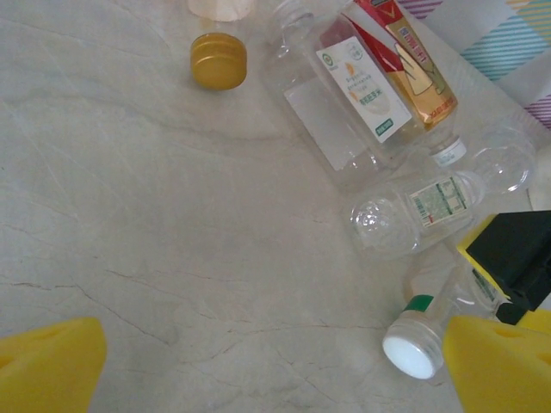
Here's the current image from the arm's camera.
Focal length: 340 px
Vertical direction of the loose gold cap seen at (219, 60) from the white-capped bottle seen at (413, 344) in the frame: up
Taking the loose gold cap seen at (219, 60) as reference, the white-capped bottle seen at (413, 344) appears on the right side in the photo.
